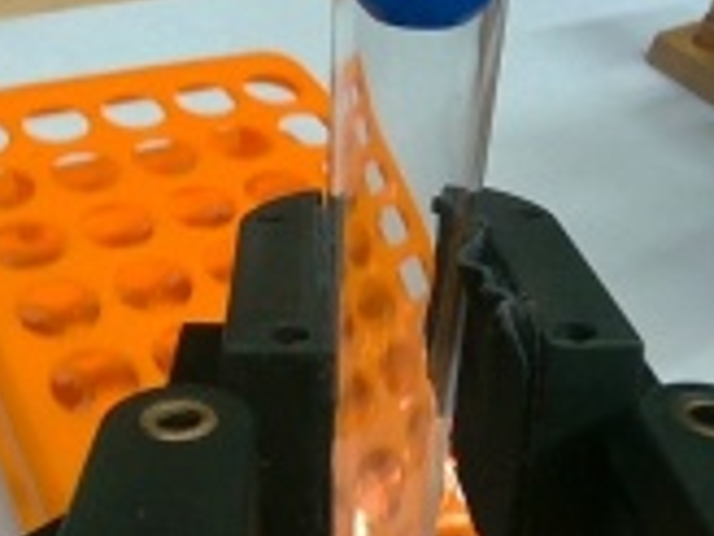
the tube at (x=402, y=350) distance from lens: 8 centimetres
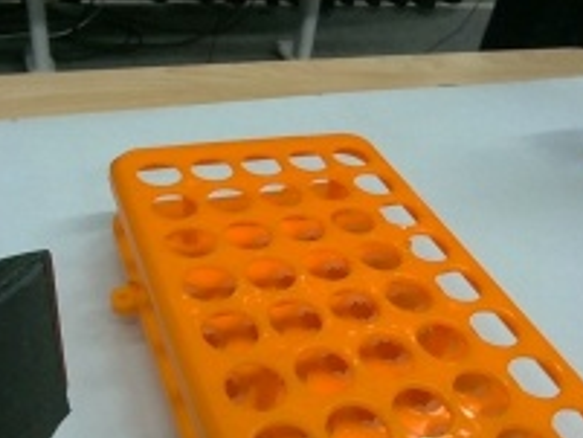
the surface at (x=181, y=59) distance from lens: 191 centimetres
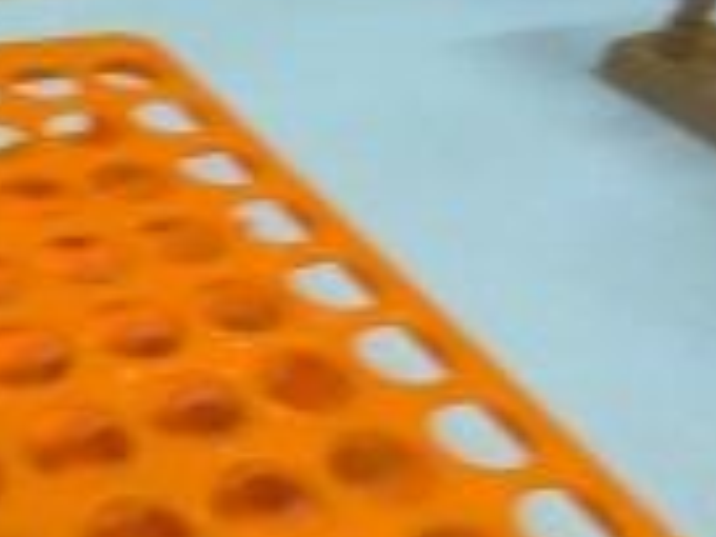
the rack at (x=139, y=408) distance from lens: 19 centimetres
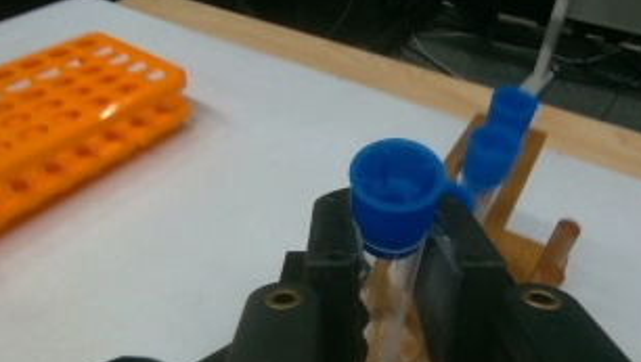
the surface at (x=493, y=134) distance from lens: 14 centimetres
